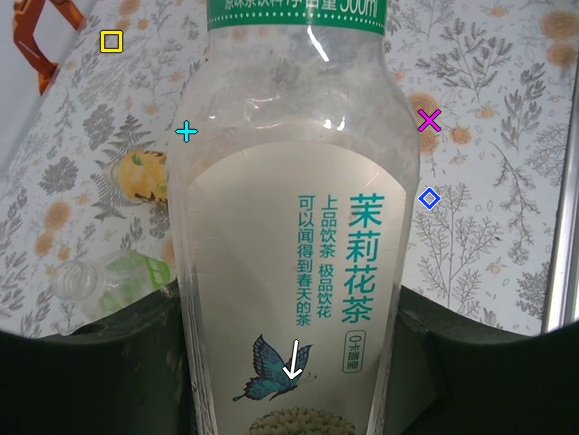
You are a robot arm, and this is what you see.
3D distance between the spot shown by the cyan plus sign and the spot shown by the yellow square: 0.610 meters
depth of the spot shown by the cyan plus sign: 0.074 meters
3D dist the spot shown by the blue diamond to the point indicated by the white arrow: 0.333 meters
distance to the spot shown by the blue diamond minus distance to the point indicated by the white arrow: 0.292 meters
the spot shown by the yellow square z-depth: 0.559 meters
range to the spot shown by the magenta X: 0.397 meters
